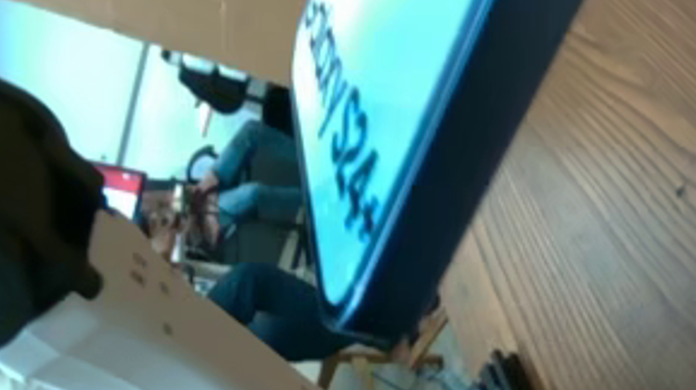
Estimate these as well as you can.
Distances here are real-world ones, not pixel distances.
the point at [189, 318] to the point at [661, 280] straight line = 28.5 centimetres
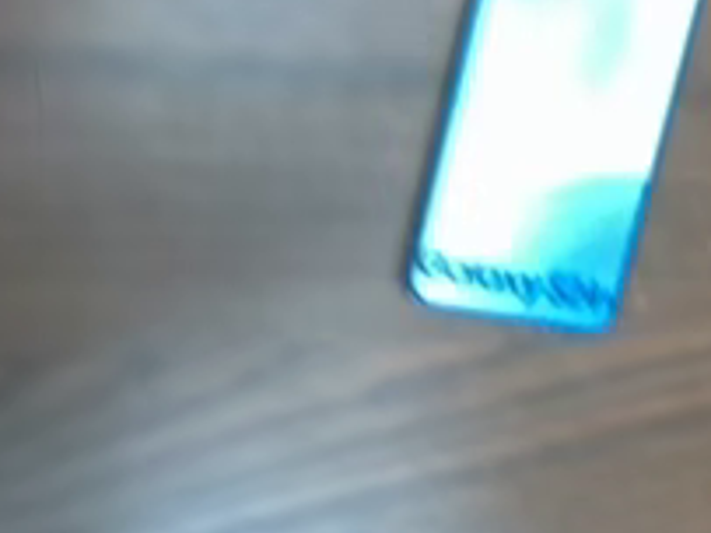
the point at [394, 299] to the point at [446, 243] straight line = 2.5 centimetres
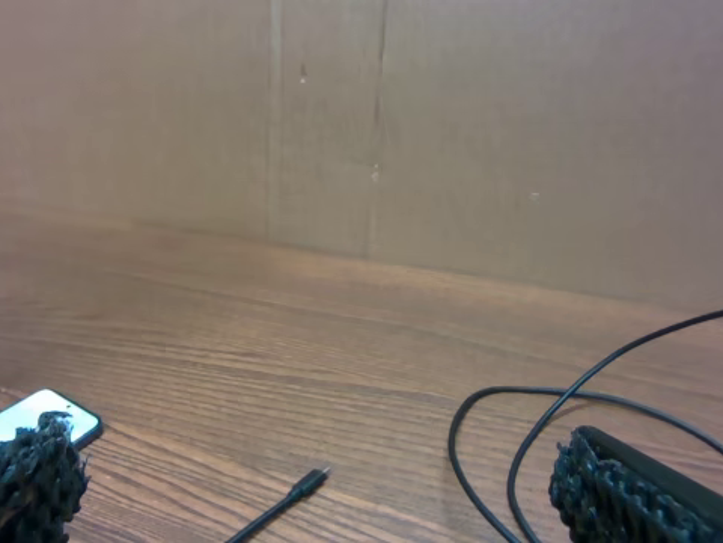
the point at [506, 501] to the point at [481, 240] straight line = 35.5 centimetres
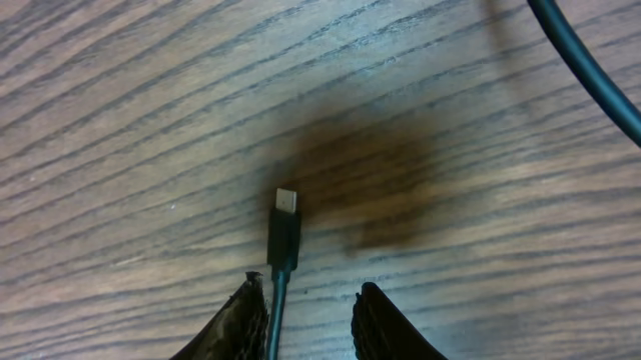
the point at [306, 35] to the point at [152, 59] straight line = 5.5 centimetres
